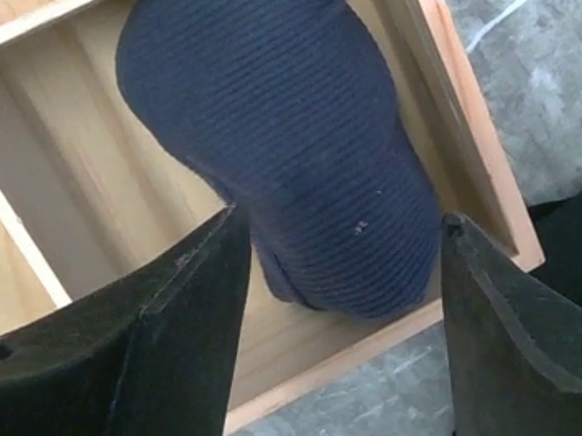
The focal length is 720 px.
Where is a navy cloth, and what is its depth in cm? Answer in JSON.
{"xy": [252, 73], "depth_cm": 15.9}
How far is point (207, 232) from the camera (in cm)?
12.7
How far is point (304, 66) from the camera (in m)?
0.16
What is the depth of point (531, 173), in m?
0.25
